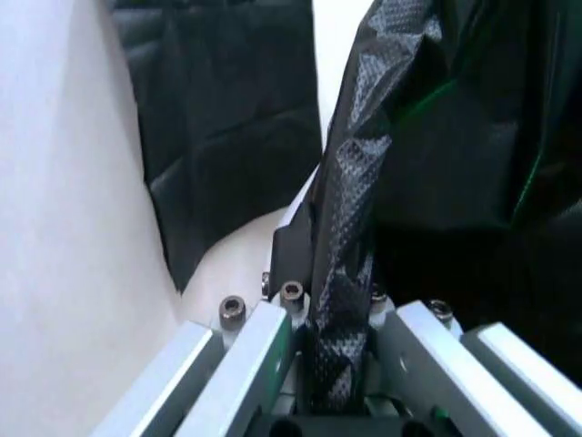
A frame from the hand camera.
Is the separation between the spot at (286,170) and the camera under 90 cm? Yes
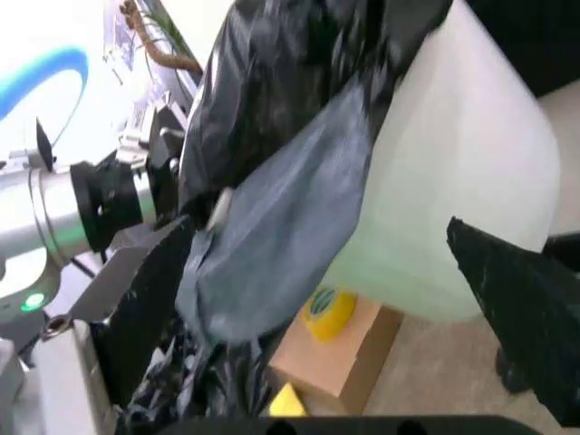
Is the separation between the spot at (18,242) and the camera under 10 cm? No
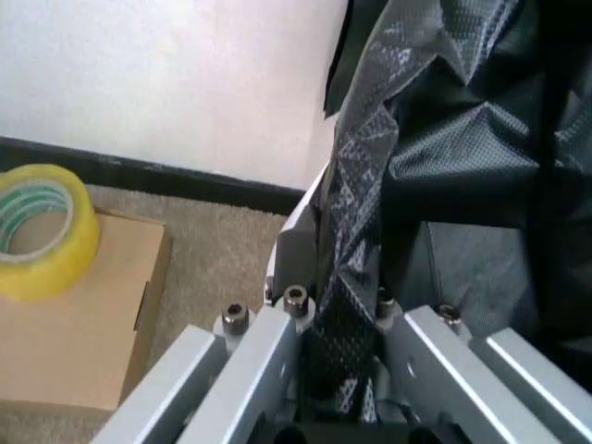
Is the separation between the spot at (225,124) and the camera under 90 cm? Yes
